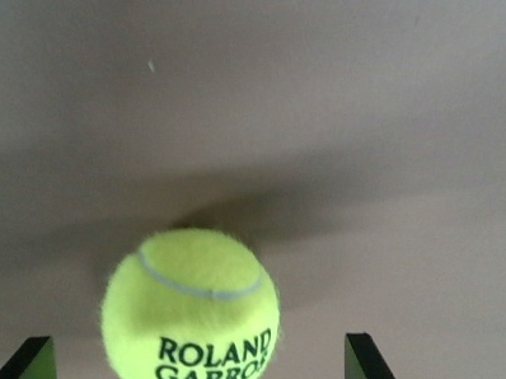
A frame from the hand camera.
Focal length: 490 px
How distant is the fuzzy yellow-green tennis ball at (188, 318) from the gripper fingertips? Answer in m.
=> ~0.009 m
